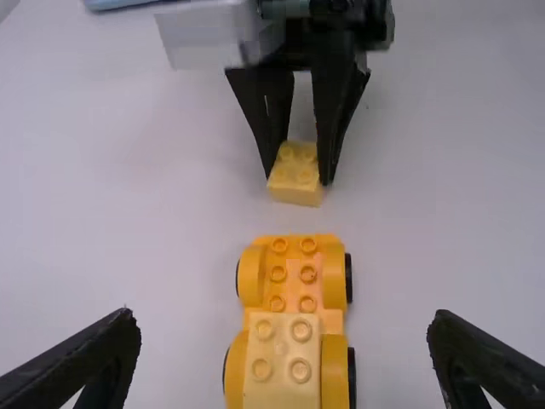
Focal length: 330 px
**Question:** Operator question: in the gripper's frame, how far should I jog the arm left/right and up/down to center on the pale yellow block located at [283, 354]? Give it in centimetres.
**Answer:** You'd move 0.1 centimetres right and 4.5 centimetres down.

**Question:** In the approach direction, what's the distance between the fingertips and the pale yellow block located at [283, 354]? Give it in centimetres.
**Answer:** 2.9 centimetres or so.

